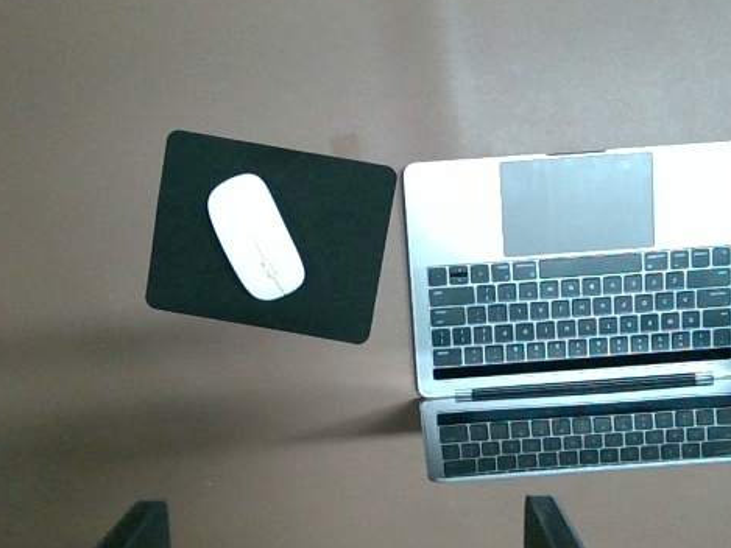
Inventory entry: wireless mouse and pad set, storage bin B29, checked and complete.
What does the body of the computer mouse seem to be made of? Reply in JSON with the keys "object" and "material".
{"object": "computer mouse", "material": "plastic"}
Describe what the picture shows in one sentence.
Seen from above, a white mouse rests on a black pad beside an open silver laptop on a plain brownish surface, with two dark gripper tips at the bottom edge.
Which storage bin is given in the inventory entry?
Bin B29
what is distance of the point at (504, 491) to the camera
55.4 cm
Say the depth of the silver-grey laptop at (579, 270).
52.8 cm
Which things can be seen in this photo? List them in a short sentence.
There is a laptop, a mouse, a mouse pad and the tips of two dark gripper fingers.
